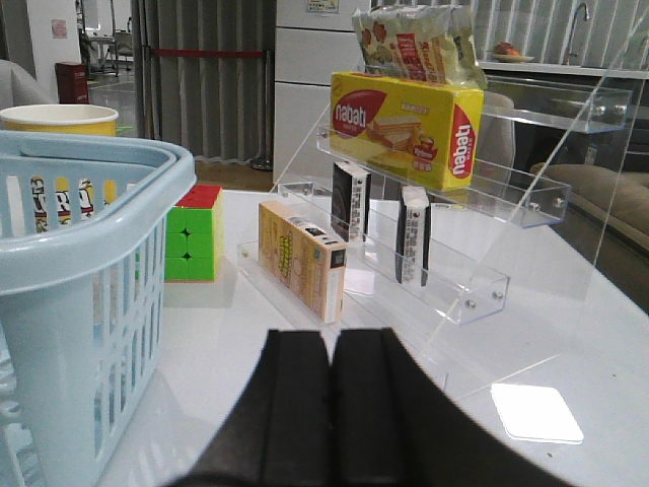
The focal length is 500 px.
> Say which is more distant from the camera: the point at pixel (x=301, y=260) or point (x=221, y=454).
point at pixel (x=301, y=260)
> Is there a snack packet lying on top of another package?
Yes, a snack packet is lying on top of a box.
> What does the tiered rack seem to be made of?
It seems to be made of clear plastic.
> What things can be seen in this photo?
There is a light-blue basket, a yellow and red box, a few small cartons, a clear tiered rack, a red and green block, and a snack packet on or around a white table.
